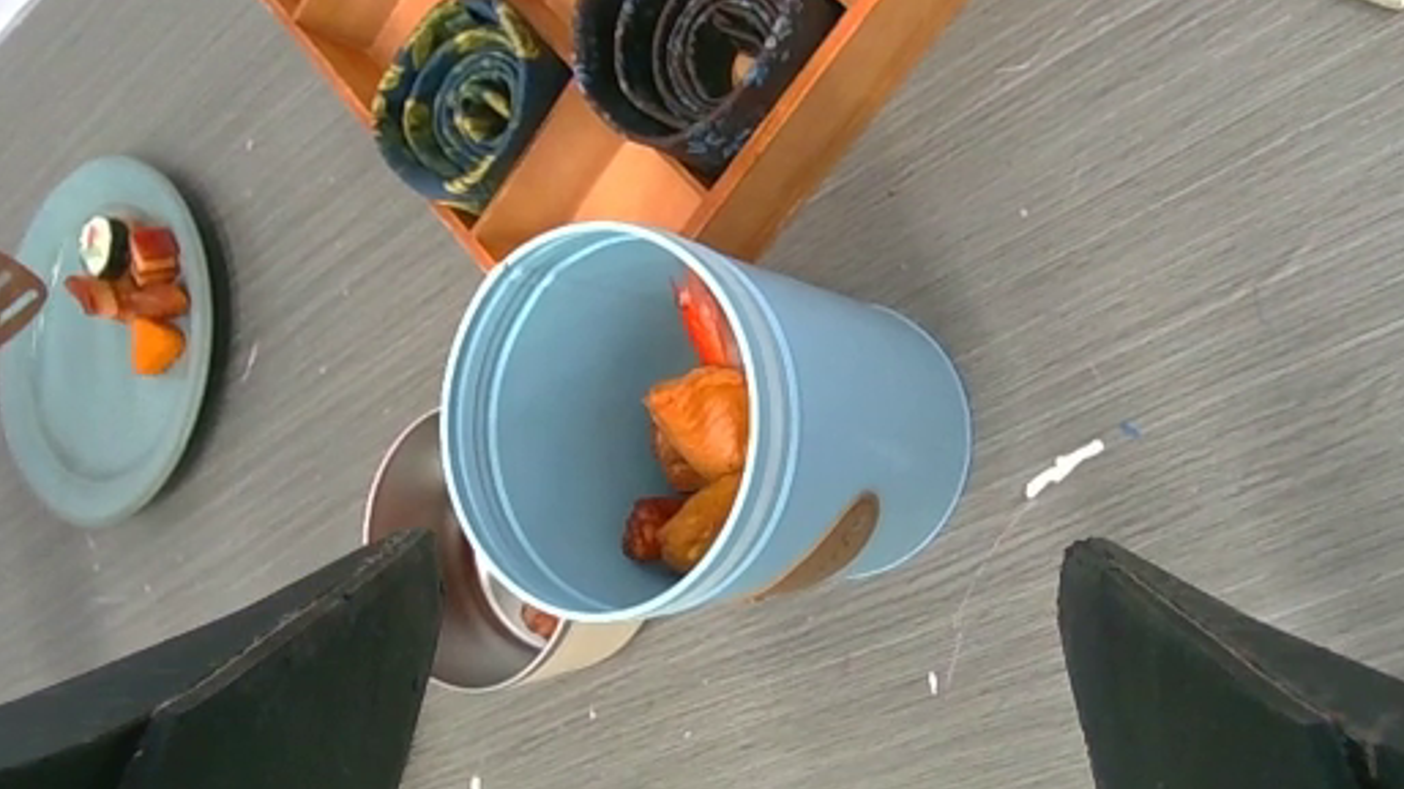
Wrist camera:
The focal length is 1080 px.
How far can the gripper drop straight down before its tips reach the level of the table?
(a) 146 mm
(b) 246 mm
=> b
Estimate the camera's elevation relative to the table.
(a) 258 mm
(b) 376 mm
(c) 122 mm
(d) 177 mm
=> b
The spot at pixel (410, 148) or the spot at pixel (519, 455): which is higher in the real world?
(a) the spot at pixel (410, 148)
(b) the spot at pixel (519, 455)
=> b
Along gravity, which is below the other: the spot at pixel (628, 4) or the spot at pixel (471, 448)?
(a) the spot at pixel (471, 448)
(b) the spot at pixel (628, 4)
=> b
